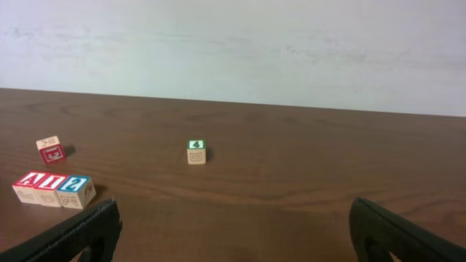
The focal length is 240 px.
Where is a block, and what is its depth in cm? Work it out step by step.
Pixel: (76, 190)
Endpoints: (64, 206), (89, 177)
Size in the image = √((89 − 64)² + (206 − 177)²) = 38 px
True size ≈ 4.8 cm
Depth = focal length × true size / size in the image = 240 × 4.8 / 38 = 30.3 cm
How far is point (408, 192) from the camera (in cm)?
35.3
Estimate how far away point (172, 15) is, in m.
0.557
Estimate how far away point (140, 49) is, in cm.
60.3
